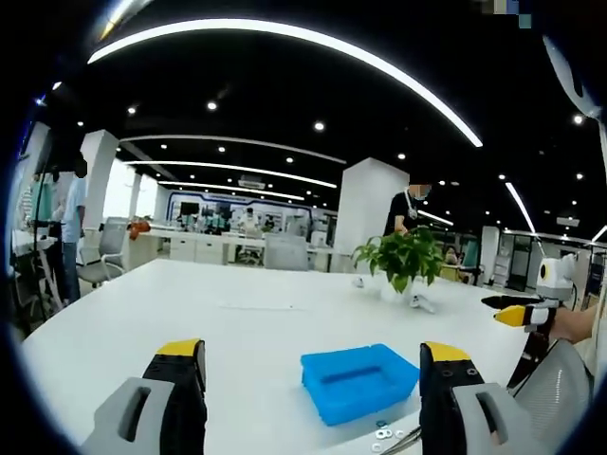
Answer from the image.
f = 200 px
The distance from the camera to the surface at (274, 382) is 264 mm.
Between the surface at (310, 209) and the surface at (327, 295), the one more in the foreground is the surface at (327, 295).
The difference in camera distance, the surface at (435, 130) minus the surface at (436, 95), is 982 mm.
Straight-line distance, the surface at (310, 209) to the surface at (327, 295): 4740 mm.
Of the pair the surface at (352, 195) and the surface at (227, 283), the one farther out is the surface at (352, 195).
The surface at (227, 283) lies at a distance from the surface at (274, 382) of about 554 mm.
